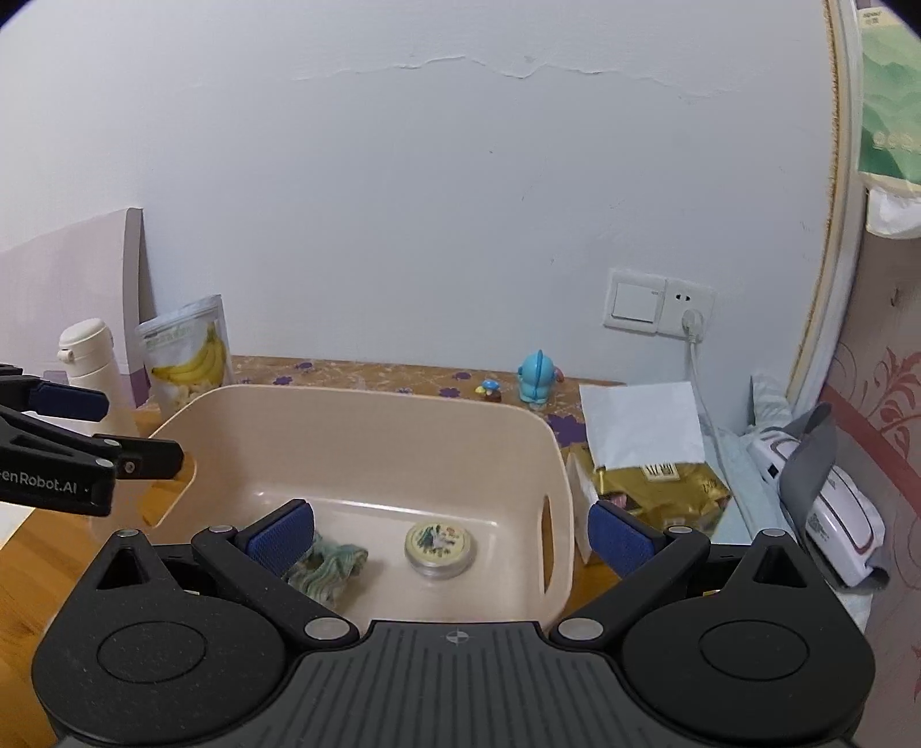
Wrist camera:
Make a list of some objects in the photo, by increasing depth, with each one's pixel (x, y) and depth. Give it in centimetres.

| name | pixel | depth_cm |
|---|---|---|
| green cloth | [322, 573] | 29.7 |
| gold snack bag | [663, 495] | 32.4 |
| round tin | [436, 548] | 32.6 |
| beige plastic bin | [370, 466] | 37.4 |
| banana snack bag | [185, 350] | 45.7 |
| blue toy figurine | [537, 376] | 55.5 |
| small colorful toy | [490, 389] | 57.1 |
| white wall socket | [680, 296] | 57.4 |
| white power plug | [692, 320] | 58.5 |

